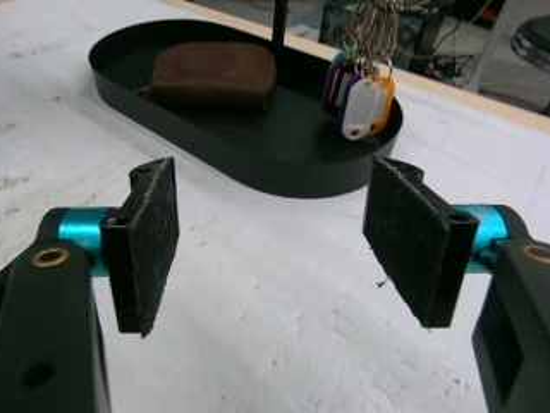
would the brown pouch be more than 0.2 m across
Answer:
No.
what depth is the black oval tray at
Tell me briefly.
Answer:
The camera sees the black oval tray at a depth of 0.290 m.
